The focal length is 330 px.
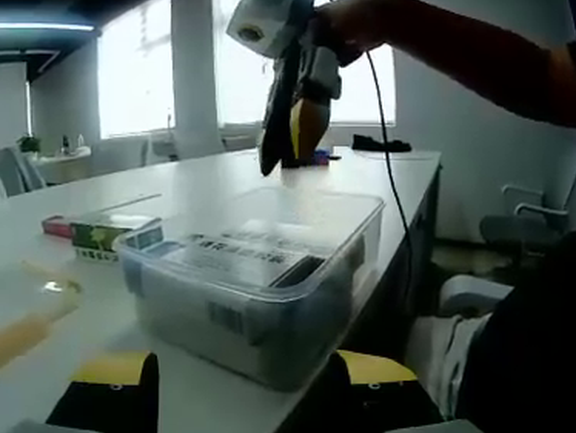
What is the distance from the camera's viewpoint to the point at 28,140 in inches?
109.35

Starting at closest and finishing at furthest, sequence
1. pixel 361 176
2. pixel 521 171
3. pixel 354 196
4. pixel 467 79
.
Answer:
1. pixel 467 79
2. pixel 354 196
3. pixel 361 176
4. pixel 521 171

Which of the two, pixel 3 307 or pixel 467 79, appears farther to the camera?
pixel 467 79

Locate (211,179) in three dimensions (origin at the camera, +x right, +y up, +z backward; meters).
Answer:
(-0.219, 0.106, -0.918)

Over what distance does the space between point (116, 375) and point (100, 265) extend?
314 mm

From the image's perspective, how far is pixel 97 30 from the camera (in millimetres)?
3545

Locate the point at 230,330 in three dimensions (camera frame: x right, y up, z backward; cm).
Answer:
(-3.2, -6.6, -17.9)

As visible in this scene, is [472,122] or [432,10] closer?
[432,10]

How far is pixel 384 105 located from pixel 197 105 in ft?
6.054

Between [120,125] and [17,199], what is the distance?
139.79 inches

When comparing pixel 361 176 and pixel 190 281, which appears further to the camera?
pixel 361 176

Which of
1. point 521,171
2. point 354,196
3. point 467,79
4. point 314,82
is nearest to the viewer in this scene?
point 314,82

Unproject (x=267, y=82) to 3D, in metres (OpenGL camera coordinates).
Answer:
(-0.171, 1.211, -2.781)

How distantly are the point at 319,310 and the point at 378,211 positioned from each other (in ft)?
0.477

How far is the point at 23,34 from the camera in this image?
3.051 meters

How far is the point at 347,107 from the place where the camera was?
2.522m

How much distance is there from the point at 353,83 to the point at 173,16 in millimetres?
2158

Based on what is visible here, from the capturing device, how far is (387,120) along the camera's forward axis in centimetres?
236.1

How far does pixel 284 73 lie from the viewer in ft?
0.970

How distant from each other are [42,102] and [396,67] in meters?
6.082

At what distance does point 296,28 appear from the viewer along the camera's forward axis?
0.258m

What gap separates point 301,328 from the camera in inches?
6.71

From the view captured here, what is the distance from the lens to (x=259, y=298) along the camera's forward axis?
0.165m
